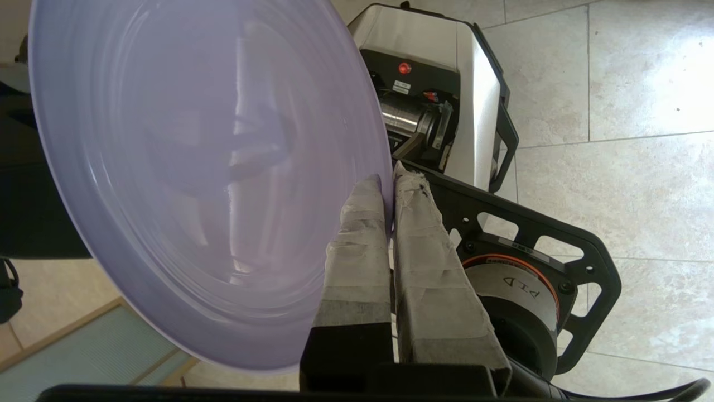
Q: Need depth of pixel <567, 138> from the camera. Measure in cm. Format: JSON
A: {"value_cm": 94.8}
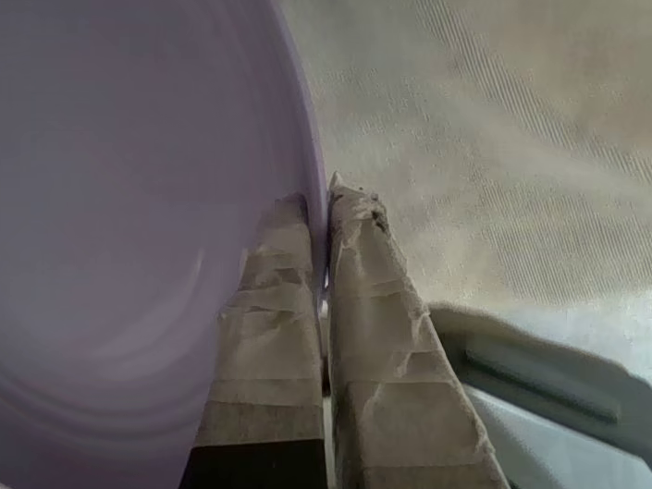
Q: Need depth of pixel <515, 463> from the camera. Measure in cm. Format: JSON
A: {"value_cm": 46.4}
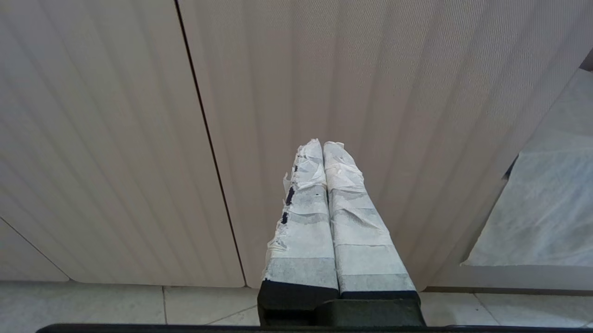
Q: Need depth of the ribbed cabinet door seen at <116, 139> from the camera. Measure in cm. Format: JSON
A: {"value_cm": 40.7}
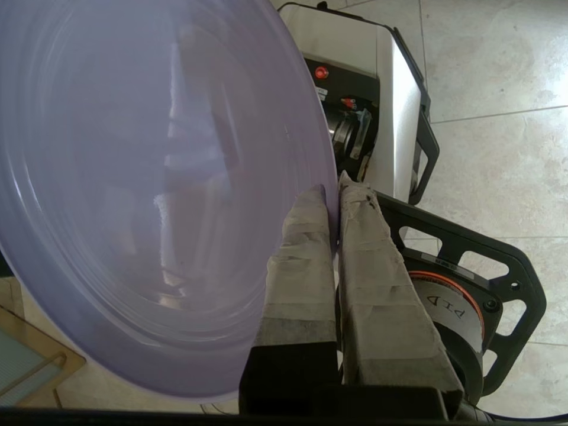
Q: Need depth of pixel <527, 87> from the camera. Measure in cm. Format: JSON
A: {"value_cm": 86.8}
